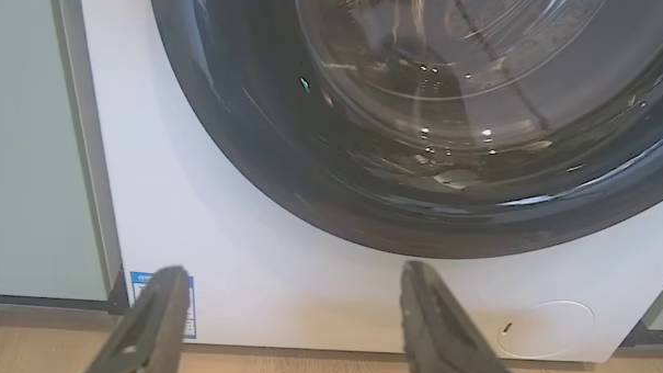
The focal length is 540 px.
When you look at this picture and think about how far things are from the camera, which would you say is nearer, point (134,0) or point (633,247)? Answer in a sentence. Point (134,0) sits closer.
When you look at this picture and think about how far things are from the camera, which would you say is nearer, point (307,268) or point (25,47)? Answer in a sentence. Point (25,47) sits closer.
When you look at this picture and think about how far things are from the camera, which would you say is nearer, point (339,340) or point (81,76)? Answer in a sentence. Point (81,76) sits closer.
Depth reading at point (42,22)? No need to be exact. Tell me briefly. Roughly 40 centimeters from the viewpoint.
